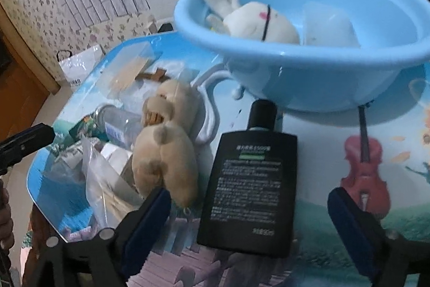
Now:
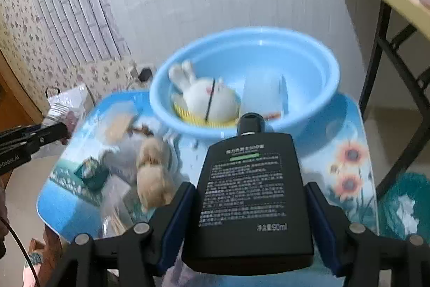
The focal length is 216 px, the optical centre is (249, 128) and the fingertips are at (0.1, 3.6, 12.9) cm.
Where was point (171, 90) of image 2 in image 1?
[206, 12]
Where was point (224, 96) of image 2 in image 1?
[283, 24]
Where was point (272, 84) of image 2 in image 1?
[340, 24]
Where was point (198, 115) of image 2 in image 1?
[250, 39]
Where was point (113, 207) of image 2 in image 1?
[104, 183]
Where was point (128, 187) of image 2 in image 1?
[128, 155]
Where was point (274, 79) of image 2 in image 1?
[342, 20]
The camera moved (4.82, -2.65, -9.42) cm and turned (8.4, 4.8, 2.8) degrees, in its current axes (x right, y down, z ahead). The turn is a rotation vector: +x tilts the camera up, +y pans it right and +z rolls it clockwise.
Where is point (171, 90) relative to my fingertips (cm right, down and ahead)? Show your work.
In image 1: (206, 12)
Lens distortion: too large to triangulate
Depth by eye ≈ 29.6 cm
Right of the camera ≈ -11.4 cm
Down from the camera ≈ -5.6 cm
From the fingertips = (right, down, depth) - fingertips = (-11.4, -5.6, 29.6) - (0.1, 3.6, 12.9) = (-11.5, -9.2, 16.7) cm
Would the fingertips close on that exact spot? no
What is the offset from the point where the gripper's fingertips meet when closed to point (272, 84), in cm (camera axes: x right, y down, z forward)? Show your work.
In image 1: (340, 24)
Lens distortion: too large to triangulate
Depth by eye ≈ 34.1 cm
Right of the camera ≈ 3.6 cm
Down from the camera ≈ -7.1 cm
From the fingertips = (right, down, depth) - fingertips = (3.6, -7.1, 34.1) - (0.1, 3.6, 12.9) = (3.5, -10.7, 21.2) cm
Would the fingertips close on that exact spot? no
